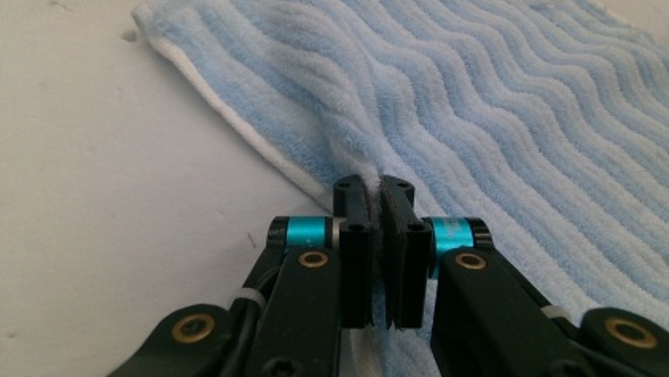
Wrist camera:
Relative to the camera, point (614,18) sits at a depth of 21.1 centimetres.
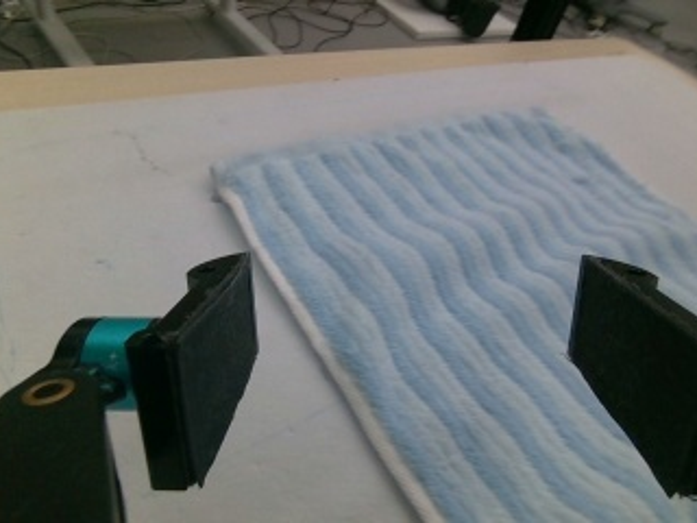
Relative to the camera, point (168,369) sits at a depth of 6.8 centimetres.
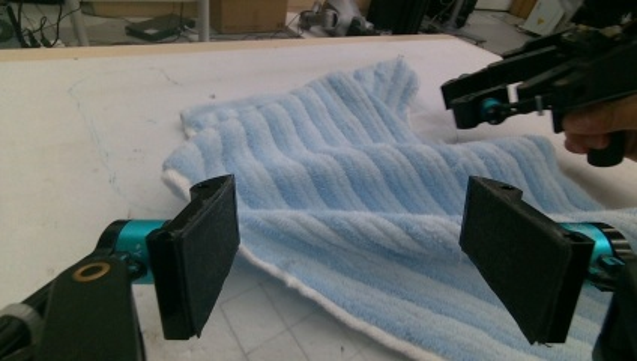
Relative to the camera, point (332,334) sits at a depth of 13.8 centimetres.
